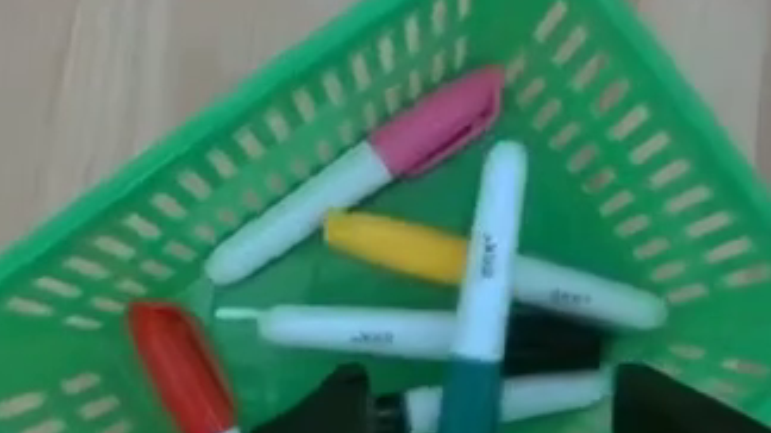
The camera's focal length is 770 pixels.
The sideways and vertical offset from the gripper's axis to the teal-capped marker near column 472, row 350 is 2 mm to the right and 23 mm down.
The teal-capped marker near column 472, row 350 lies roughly 63 mm from the fingertips.
